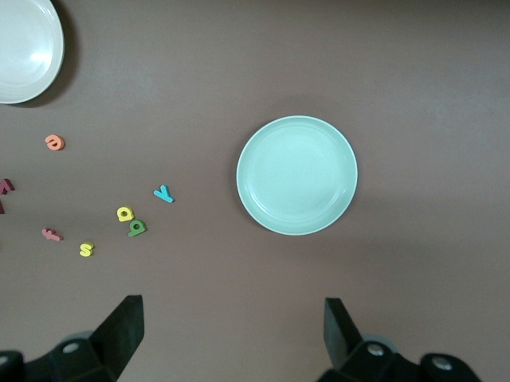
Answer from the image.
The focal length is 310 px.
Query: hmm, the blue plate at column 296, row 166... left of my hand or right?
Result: Right.
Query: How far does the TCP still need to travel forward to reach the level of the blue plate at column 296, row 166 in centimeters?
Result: 36.7 cm.
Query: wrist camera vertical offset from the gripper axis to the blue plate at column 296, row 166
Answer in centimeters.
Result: 6.1 cm up.
